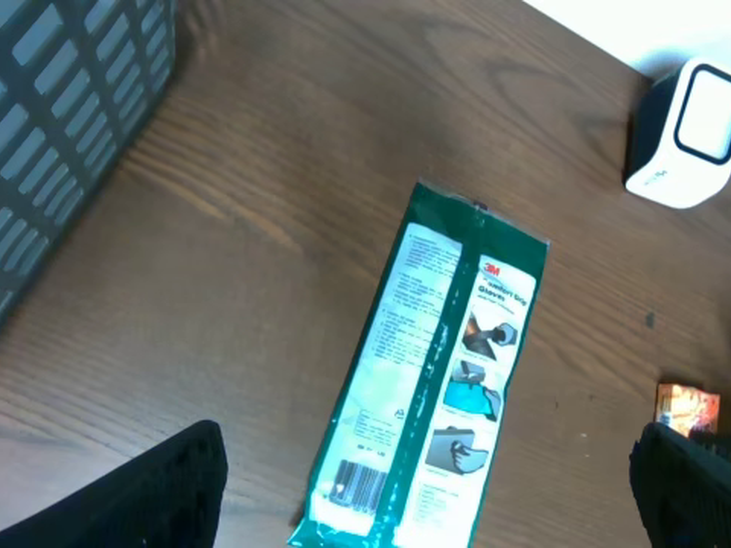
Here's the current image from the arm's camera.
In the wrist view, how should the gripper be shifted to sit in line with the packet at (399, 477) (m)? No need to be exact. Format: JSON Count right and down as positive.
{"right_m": -0.02, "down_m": 0.23}
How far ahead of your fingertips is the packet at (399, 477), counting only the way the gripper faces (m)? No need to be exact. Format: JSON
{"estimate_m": 0.20}
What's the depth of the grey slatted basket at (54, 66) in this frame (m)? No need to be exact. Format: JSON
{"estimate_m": 0.21}
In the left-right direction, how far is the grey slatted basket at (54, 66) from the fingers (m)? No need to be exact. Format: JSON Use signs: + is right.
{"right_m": -0.16}
